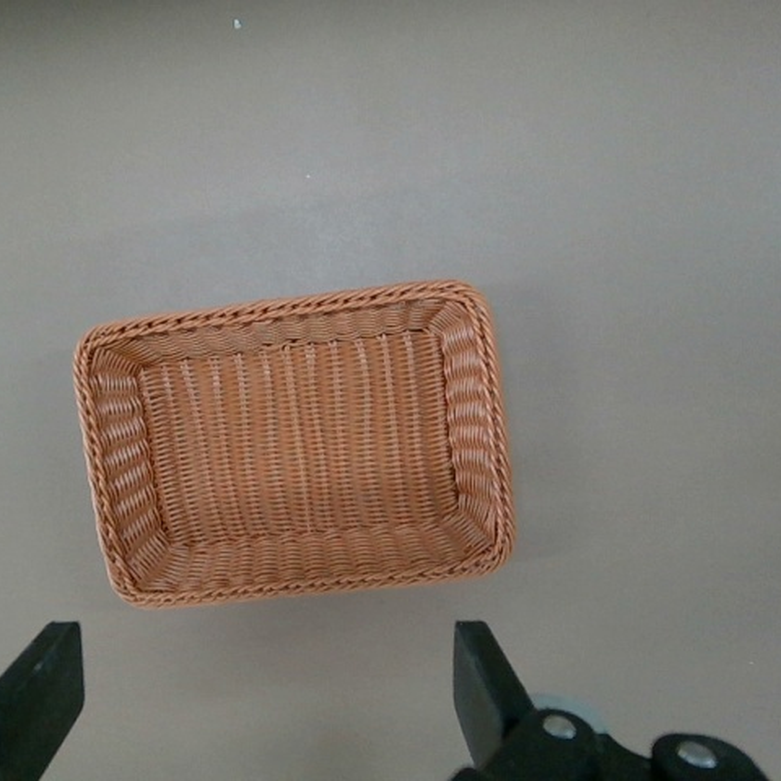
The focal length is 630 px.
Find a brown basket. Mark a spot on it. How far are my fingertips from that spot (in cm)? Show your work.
Where the fingertips would meet: pixel (269, 636), depth ≈ 16.4 cm
Brown basket: pixel (292, 446), depth ≈ 57.5 cm
Forward = object depth - fingertip depth = 57.5 - 16.4 = 41.1 cm
Right of the fingertips ≈ -0.5 cm
Down from the fingertips ≈ -1.8 cm
Total distance = √(forward² + right² + down²) = √(41.1² + (-0.5)² + (-1.8)²) = 41.1 cm
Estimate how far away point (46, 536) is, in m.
0.60
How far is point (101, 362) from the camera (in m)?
0.53
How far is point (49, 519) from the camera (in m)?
0.60
